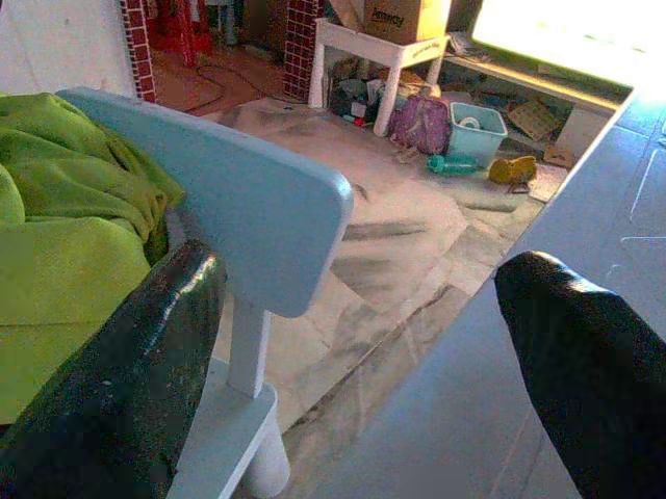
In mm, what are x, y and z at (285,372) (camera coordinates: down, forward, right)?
(288, 962, -109)

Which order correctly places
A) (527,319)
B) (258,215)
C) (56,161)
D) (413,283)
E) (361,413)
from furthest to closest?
(413,283), (361,413), (258,215), (56,161), (527,319)

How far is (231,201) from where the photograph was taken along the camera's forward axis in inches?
16.76

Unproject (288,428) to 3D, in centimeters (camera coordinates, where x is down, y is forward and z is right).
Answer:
(37.7, 87.1, -9.2)

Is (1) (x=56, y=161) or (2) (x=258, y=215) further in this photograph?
(2) (x=258, y=215)

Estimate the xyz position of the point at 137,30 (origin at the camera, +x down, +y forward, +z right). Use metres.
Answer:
(-0.683, 1.329, -0.618)

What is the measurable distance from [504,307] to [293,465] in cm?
83.8

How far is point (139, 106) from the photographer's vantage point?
1.431 ft

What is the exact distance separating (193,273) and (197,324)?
10 millimetres

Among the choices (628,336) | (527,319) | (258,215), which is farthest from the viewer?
(258,215)

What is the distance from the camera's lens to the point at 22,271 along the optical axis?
0.23 metres

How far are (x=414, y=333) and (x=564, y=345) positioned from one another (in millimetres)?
1052

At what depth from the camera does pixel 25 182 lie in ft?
1.01

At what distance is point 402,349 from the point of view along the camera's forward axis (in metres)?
1.05

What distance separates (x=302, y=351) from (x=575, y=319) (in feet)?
3.18

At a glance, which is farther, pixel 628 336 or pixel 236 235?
pixel 236 235

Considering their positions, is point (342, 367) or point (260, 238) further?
point (342, 367)

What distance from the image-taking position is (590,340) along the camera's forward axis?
0.226ft

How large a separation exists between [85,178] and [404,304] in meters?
0.94

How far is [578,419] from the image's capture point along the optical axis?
72 mm

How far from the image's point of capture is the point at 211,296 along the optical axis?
0.09 metres

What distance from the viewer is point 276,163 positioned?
39.2 cm
